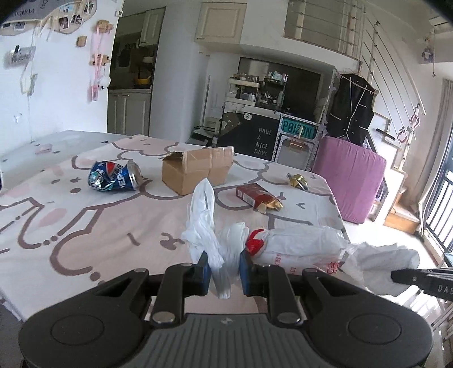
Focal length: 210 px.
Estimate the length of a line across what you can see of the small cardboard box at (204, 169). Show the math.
Actual size ≈ 15.2 cm
Endpoints: (162, 175), (230, 167)
Apparent size = sqrt((230 - 162)^2 + (175 - 167)^2) = 68 px
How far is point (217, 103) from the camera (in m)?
2.396
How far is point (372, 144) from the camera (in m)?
1.735
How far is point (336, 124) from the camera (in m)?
1.721
